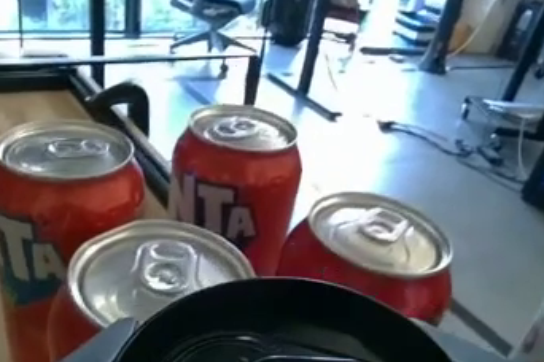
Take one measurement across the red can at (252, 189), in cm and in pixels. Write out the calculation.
Physical span ≈ 6.1 cm
Edges: (173, 171), (295, 199)
Apparent span = sqrt((295 - 173)^2 + (199 - 171)^2) = 125 px
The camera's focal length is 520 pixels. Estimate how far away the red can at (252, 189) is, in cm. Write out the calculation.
Distance = focal length * physical span / apparent span = 520 * 6.1 / 125 = 25.4 cm
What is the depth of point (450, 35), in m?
4.537
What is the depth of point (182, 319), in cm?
9.2
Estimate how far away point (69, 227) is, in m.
0.195
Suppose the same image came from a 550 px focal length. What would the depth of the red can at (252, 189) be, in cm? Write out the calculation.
Distance = focal length * physical span / apparent span = 550 * 6.1 / 125 = 26.8 cm
